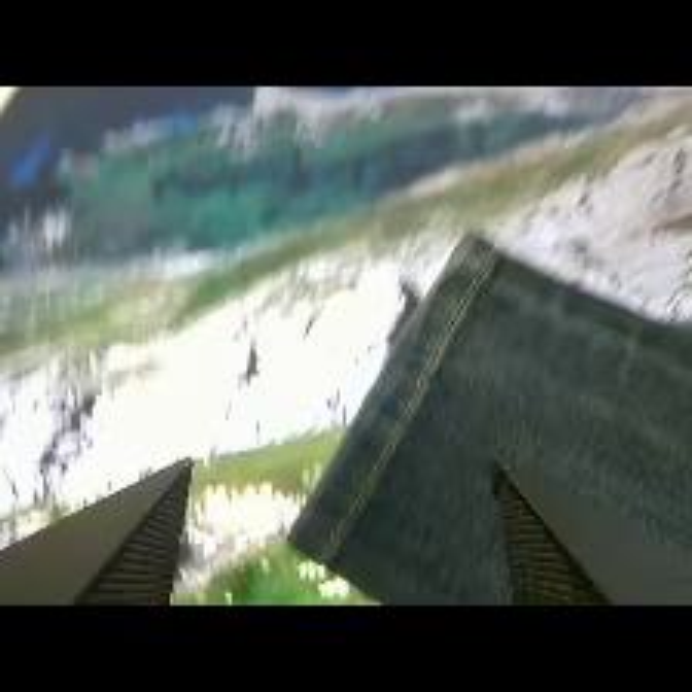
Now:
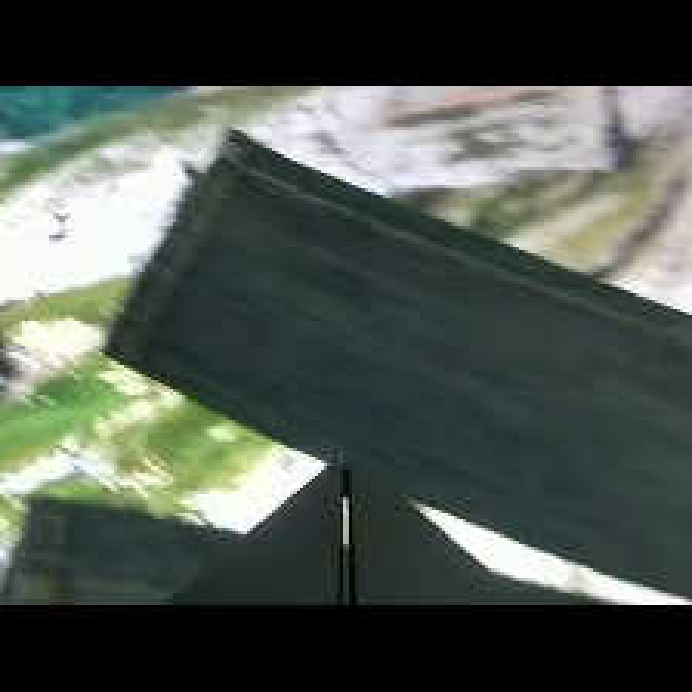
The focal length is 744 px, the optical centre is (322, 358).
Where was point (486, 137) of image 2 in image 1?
out of view
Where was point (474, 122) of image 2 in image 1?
out of view
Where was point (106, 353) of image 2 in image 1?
[308, 552]
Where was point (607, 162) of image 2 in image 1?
out of view
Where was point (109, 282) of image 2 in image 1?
[318, 444]
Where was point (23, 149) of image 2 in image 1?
[217, 254]
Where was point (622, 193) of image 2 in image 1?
out of view
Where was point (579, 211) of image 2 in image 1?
out of view
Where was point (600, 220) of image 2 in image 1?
out of view
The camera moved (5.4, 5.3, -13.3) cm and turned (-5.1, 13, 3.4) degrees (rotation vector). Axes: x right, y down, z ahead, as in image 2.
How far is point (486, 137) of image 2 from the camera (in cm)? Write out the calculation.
Match in image 1: out of view, so can't triangulate
Depth by eye ≈ 49.5 cm
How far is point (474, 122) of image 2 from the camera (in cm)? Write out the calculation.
Match in image 1: out of view, so can't triangulate
Depth by eye ≈ 49.6 cm
